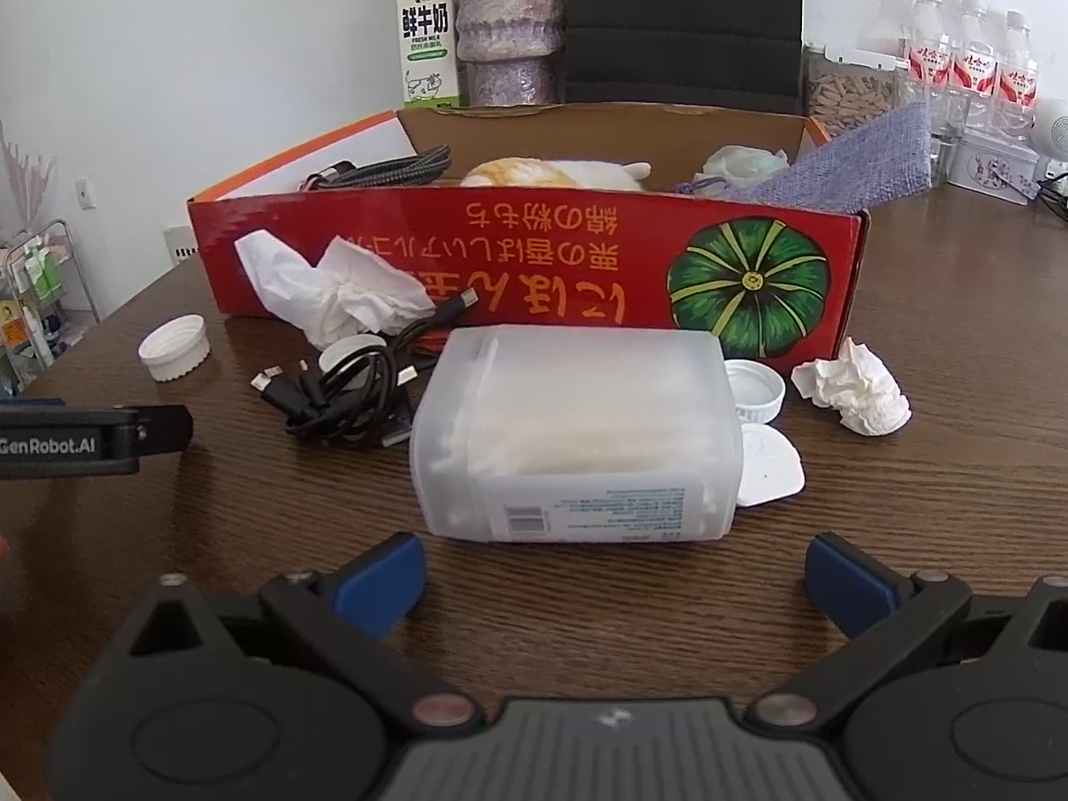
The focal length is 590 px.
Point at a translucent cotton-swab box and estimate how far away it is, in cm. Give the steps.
Location: (574, 435)
Endpoints: (413, 432), (743, 437)
Size in the image = √((743 - 413)² + (437 - 432)²) = 330 px
Physical size ≈ 8.3 cm
Distance = focal length × physical size / size in the image = 590 × 8.3 / 330 = 14.8 cm
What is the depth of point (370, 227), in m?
0.22
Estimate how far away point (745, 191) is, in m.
0.28
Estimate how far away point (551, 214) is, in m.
0.20
